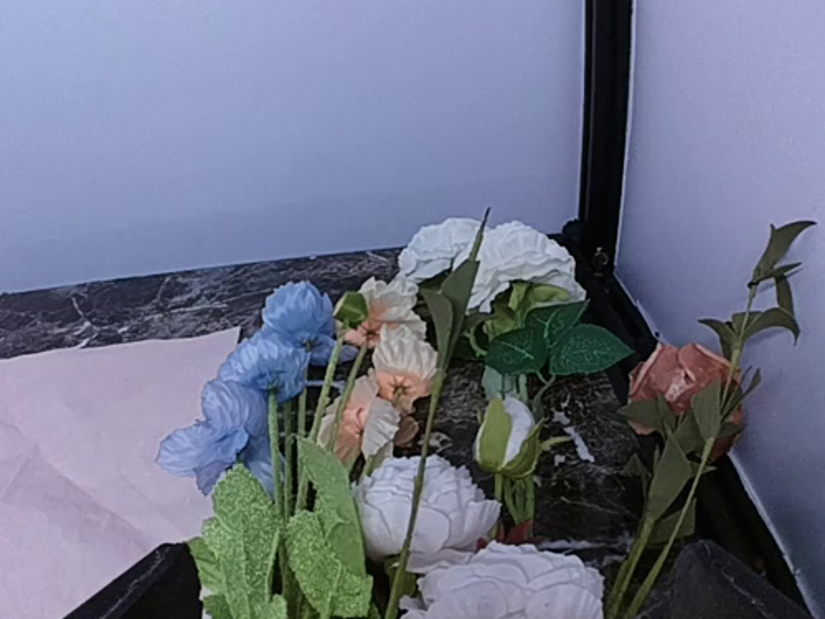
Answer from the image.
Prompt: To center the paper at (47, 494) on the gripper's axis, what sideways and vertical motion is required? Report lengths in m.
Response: 0.213 to the left / 0.117 down

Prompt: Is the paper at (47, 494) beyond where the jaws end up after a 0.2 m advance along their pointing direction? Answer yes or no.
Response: No

